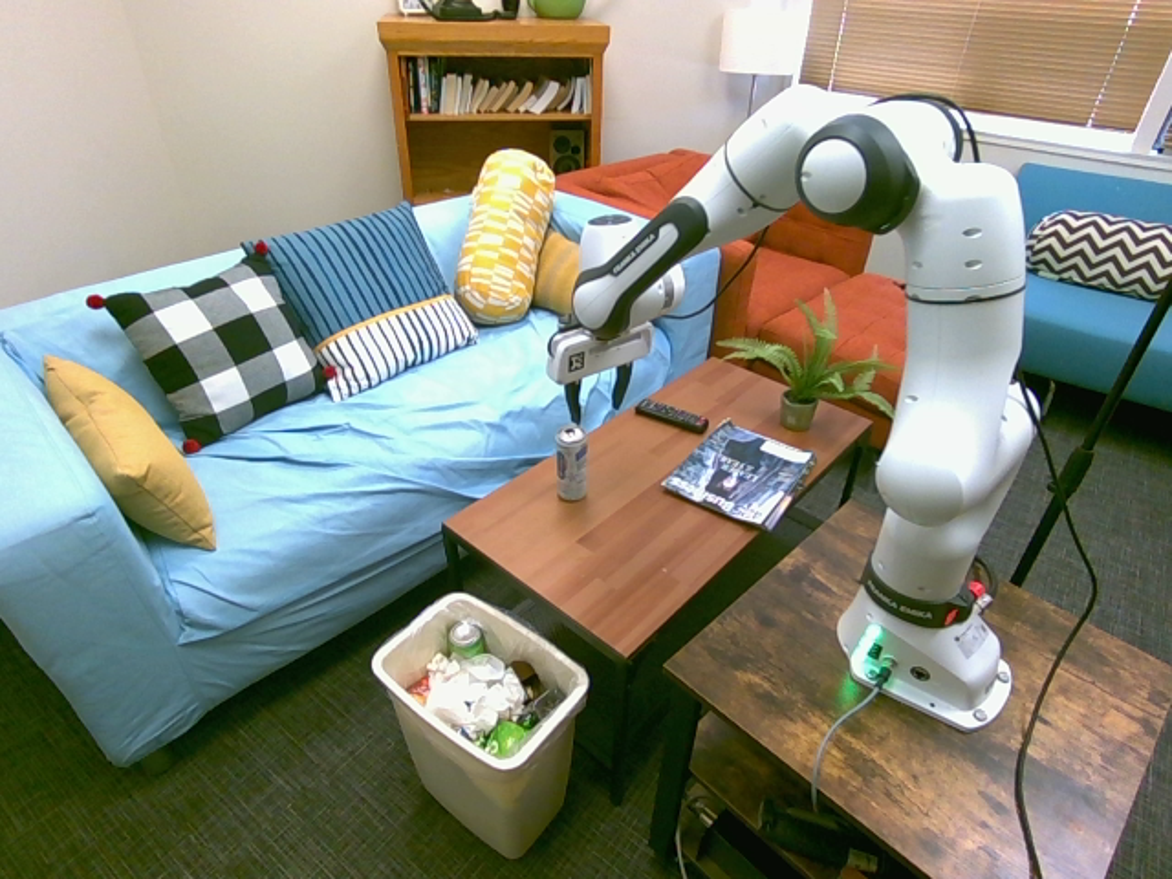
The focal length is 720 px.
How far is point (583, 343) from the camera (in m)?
1.143
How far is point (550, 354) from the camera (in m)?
1.148
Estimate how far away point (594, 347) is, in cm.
116.6
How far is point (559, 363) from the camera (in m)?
1.136
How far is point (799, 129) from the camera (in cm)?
75.6
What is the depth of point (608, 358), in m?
1.195
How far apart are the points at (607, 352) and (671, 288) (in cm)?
19.3
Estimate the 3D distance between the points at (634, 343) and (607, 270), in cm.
27.5
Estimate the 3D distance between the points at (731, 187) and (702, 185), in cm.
3.9
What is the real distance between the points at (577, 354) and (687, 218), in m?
0.348
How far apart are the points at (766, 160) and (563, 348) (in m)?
0.440
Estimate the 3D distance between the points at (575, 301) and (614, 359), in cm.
22.2
